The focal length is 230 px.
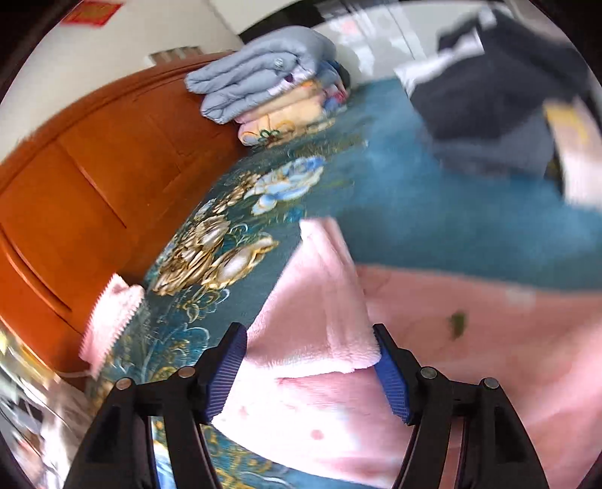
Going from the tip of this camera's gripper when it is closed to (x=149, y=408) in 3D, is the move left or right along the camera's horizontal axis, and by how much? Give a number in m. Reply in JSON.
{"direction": "left", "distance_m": 0.054}

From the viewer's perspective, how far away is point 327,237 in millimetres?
160

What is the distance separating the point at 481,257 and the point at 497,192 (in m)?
0.098

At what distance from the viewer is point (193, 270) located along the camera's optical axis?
1.196 feet

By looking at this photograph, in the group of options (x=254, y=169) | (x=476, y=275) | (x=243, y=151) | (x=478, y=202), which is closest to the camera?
(x=476, y=275)

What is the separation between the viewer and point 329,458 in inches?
3.74

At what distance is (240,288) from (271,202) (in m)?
0.198

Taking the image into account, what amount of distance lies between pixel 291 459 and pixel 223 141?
95.3 centimetres

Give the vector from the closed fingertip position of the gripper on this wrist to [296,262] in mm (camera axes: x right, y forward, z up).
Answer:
(-5, 28, 36)

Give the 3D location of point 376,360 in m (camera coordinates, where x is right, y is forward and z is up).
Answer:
(0.032, 0.093, -0.042)

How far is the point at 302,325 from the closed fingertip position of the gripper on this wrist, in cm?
1.1

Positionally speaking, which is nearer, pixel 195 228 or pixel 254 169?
pixel 195 228

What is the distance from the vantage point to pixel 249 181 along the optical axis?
0.547 meters

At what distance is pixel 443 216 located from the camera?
0.191m

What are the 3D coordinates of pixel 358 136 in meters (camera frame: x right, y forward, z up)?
(0.120, 0.447, 0.284)

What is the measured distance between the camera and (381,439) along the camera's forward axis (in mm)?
86

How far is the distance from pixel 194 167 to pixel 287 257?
2.032 feet

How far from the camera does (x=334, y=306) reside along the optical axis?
121 mm

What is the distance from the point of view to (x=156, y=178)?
1.789ft

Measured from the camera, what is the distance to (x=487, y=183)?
0.609 feet

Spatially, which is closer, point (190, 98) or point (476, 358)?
point (476, 358)

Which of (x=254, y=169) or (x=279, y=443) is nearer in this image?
(x=279, y=443)

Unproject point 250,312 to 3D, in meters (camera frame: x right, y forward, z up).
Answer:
(-0.056, 0.231, -0.050)

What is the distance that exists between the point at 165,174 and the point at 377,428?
0.752 metres

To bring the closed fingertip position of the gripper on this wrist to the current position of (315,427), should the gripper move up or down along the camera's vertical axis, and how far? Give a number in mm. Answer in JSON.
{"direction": "down", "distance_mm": 55}

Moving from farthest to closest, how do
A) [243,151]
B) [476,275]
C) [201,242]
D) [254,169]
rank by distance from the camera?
[243,151], [254,169], [201,242], [476,275]
